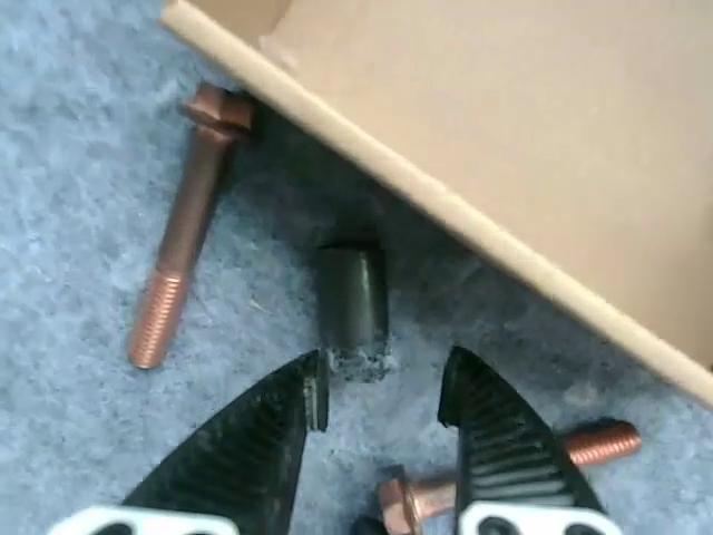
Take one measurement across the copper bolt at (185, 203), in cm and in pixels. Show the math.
Physical size ≈ 7.2 cm
Edges: (129, 354), (227, 92)
Apparent size = √((227 − 129)² + (354 − 92)²) = 280 px
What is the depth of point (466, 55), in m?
0.126
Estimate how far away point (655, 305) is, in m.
0.137
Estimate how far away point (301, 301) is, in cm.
13.7
